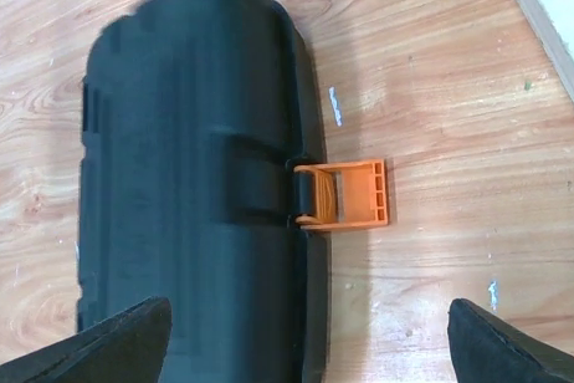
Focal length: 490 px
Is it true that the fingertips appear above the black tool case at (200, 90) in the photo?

No.

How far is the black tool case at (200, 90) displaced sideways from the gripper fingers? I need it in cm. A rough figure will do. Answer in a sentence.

Seen from the wrist camera, the black tool case at (200, 90) is offset from the fingertips by 6 centimeters to the left.

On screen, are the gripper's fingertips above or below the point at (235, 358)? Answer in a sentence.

The gripper's fingertips appear above the point at (235, 358) in the photo.

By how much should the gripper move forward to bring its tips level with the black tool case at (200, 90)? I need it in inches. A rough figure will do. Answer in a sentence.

Ignoring sideways offset, the black tool case at (200, 90) is ahead of the fingertips along the tool axis by 6 inches.

